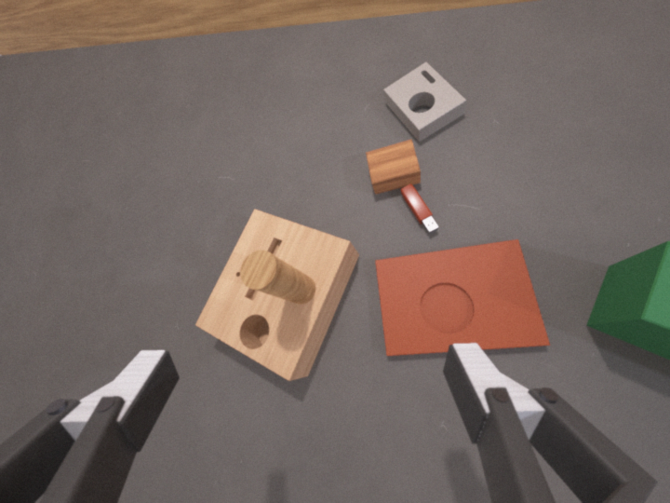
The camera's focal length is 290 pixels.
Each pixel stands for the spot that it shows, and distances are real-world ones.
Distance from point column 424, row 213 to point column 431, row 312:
83 millimetres
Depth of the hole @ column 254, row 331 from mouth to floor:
30 millimetres
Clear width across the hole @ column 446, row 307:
39 millimetres
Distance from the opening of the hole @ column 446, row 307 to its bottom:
3 millimetres
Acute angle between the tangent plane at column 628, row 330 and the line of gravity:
0 deg
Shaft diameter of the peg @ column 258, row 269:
23 millimetres
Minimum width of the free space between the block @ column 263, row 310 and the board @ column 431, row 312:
18 millimetres
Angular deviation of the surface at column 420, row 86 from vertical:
90 deg
